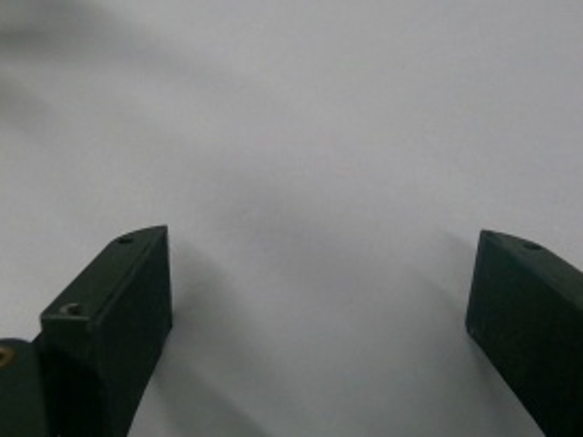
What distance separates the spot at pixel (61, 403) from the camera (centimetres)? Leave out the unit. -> 6.0
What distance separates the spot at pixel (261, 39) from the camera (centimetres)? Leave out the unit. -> 15.2
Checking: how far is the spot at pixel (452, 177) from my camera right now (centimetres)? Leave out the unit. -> 12.7
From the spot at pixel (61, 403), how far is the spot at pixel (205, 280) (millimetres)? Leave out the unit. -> 50
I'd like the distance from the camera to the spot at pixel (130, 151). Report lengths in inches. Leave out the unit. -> 5.0
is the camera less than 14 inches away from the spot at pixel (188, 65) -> Yes.
